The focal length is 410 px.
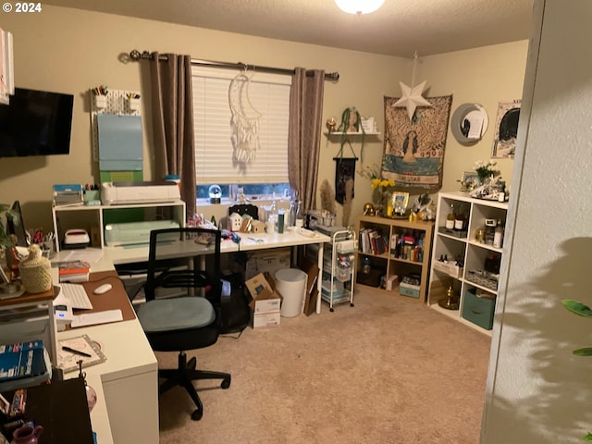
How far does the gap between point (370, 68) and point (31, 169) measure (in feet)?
10.3

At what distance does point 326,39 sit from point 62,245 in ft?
8.82

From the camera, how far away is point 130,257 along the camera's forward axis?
9.07 ft

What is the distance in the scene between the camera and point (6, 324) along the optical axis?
1.36m

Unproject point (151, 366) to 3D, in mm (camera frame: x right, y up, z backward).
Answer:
(-567, -567, -1601)

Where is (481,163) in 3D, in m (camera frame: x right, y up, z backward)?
(1.60, 0.51, -3.54)

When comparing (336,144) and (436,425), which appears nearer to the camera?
(436,425)

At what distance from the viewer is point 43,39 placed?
284 cm

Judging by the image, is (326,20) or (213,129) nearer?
(326,20)

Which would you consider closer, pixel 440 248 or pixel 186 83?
pixel 186 83

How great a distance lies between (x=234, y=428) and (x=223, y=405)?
8.0 inches

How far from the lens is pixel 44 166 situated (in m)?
3.01

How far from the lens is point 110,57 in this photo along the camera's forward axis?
3.06m

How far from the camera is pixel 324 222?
377cm

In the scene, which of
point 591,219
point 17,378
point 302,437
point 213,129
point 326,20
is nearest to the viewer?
point 591,219

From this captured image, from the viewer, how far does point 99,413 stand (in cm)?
132

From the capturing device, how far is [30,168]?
296cm

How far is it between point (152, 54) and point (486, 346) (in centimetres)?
338

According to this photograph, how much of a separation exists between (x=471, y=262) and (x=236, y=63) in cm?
265

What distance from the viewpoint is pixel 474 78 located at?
12.2ft

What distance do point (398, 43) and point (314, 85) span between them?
2.69 ft

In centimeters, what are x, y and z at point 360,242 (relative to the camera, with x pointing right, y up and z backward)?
(65, -21, -416)

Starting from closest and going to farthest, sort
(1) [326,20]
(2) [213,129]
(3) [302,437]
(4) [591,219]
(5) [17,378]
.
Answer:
(4) [591,219], (5) [17,378], (3) [302,437], (1) [326,20], (2) [213,129]
